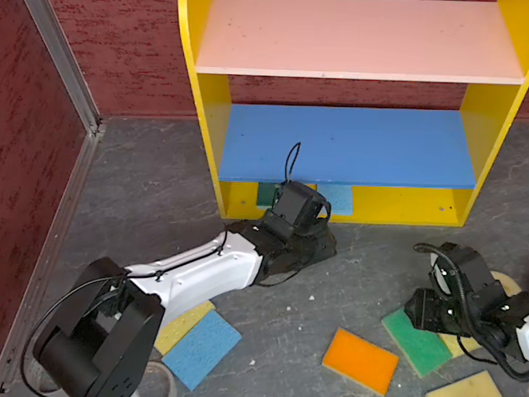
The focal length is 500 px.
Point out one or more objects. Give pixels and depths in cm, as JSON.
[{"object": "clear tape roll", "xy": [173, 389], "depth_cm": 81.7}]
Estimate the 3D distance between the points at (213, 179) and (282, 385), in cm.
38.7
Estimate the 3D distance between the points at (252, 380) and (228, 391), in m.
0.04
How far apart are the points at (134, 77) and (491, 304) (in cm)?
92.2
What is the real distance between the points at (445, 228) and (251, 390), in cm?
50.1
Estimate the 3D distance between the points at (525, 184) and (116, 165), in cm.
93.9
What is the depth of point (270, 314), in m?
0.92
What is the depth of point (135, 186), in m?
1.11
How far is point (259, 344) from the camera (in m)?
0.88
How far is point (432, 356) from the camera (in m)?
0.86
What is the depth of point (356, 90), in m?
1.21
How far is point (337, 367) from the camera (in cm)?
84.9
